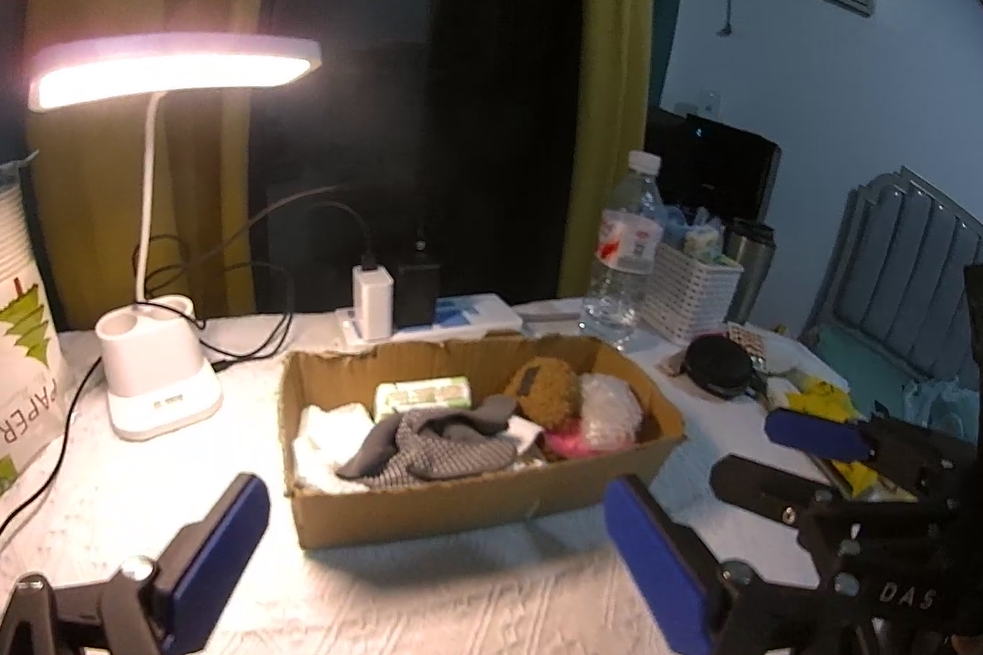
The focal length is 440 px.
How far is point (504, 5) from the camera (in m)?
0.738
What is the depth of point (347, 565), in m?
0.237
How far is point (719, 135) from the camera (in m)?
1.377
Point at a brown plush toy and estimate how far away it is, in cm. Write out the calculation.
Location: (545, 387)
Edges: (523, 414), (572, 369)
Size in the image = √((572 − 523)² + (414 − 369)²) = 67 px
Physical size ≈ 4.8 cm
Depth = focal length × physical size ÷ size in the image = 440 × 4.8 ÷ 67 = 31.5 cm
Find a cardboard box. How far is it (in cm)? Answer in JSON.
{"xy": [328, 381], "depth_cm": 31.0}
